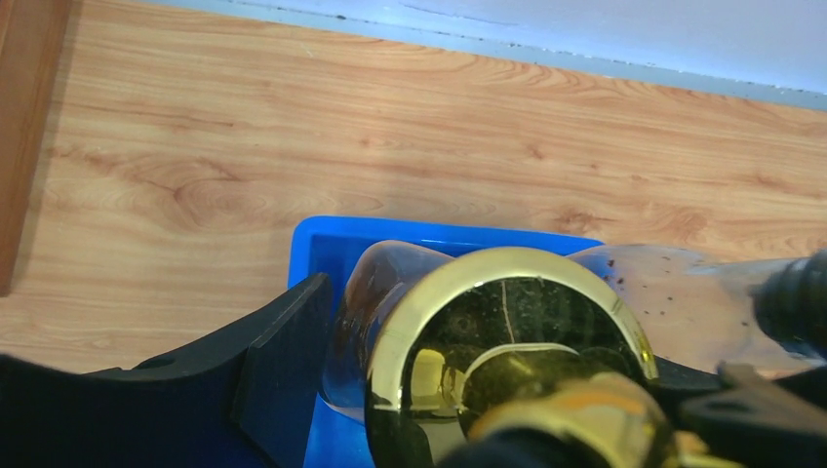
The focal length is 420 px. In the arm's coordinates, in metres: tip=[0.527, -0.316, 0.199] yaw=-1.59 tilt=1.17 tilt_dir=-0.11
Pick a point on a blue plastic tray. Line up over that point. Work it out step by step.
Blue plastic tray: at (332, 238)
Going straight down, the gripper lands at: (418, 290)
Offset right in the picture ≈ -0.033 m
Offset up in the picture ≈ 0.042 m
Picture right, in the arm's axes = (cos(yaw), sin(yaw)) = (cos(-1.59), sin(-1.59)) = (-0.019, -1.000)
Picture up, in the arm's axes = (-sin(yaw), cos(yaw)) = (1.000, -0.019)
Move = offset right × picture right + offset up × picture up = -0.033 × (-0.019, -1.000) + 0.042 × (1.000, -0.019) = (0.043, 0.032) m
Target = tip + move = (0.527, -0.316) + (0.043, 0.032) = (0.570, -0.284) m
Length of the move = √(0.043² + 0.032²) = 0.054 m
Lined up before the move (within 0.02 m)? 0.054 ≥ 0.02, so no
